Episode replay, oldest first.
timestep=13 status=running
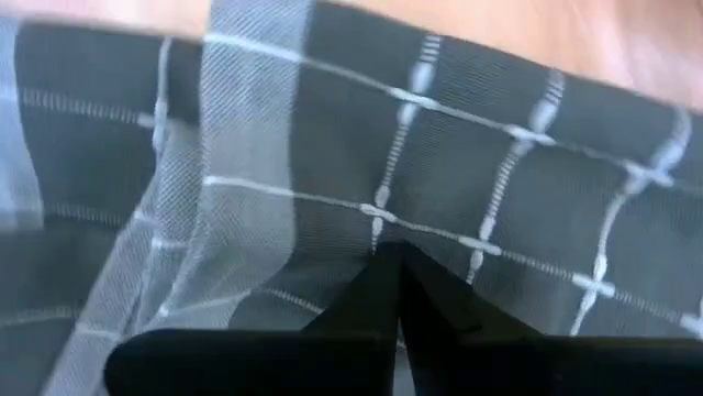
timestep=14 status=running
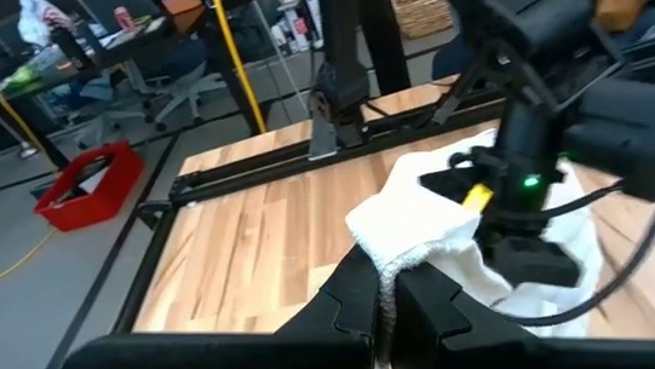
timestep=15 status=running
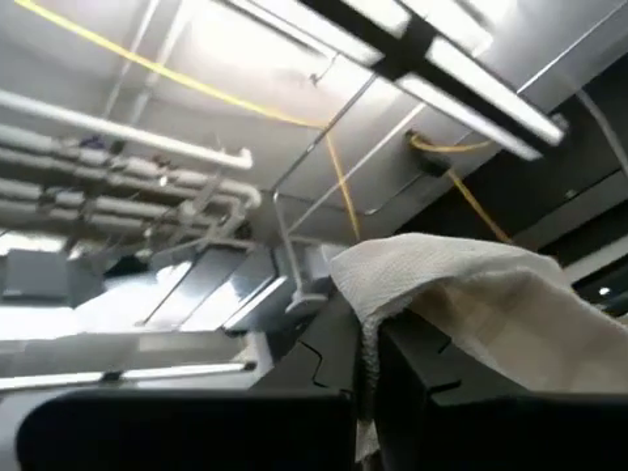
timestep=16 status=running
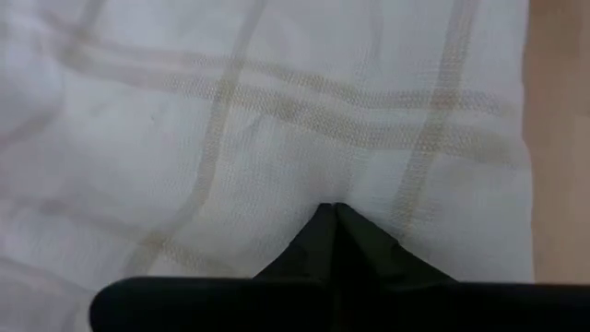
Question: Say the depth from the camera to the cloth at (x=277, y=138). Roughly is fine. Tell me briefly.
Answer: Approximately 111 millimeters.

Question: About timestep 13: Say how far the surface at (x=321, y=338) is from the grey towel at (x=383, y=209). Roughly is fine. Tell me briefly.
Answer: My estimate is 70 millimeters.

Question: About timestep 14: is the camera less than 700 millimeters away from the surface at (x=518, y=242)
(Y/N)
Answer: Y

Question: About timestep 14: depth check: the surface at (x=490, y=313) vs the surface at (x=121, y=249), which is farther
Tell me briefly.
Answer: The surface at (x=121, y=249) lies farther out.

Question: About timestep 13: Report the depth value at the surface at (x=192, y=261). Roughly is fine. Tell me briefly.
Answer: Around 99 millimeters.

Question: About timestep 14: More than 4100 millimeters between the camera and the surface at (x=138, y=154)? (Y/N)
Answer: N

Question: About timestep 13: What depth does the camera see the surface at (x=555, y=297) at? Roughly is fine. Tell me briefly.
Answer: Maybe 108 millimeters.

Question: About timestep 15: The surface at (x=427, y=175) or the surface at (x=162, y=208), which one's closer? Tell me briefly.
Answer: Should be the surface at (x=162, y=208).

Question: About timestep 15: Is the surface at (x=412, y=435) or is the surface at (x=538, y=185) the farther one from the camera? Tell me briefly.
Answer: Looks like the surface at (x=538, y=185).

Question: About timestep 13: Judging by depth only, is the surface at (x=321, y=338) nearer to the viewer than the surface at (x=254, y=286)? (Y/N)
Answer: Y

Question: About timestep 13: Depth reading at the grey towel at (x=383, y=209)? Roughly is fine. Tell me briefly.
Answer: Roughly 103 millimeters from the viewpoint.

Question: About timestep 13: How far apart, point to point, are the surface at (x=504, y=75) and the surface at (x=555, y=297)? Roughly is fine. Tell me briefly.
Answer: Looks like 68 millimeters.

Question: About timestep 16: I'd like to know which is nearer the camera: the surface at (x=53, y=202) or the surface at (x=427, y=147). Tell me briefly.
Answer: That's the surface at (x=427, y=147).

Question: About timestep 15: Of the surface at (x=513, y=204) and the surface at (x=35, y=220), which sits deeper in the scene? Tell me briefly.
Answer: The surface at (x=513, y=204).

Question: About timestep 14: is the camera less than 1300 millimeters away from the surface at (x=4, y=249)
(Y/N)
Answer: N

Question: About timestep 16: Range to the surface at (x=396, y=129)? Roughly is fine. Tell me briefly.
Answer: Approximately 105 millimeters.

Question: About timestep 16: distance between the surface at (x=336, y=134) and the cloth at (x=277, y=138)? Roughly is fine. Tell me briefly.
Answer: The distance is about 22 millimeters.

